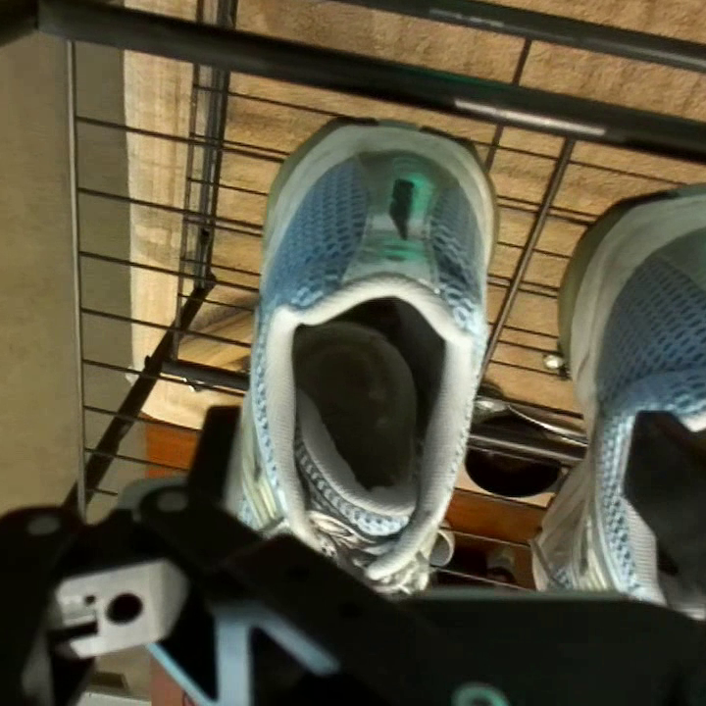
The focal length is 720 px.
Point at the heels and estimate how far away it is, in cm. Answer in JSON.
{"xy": [398, 197], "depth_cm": 20.4}
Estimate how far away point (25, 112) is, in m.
1.430
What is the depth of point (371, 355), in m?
0.271
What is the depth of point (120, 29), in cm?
25.2
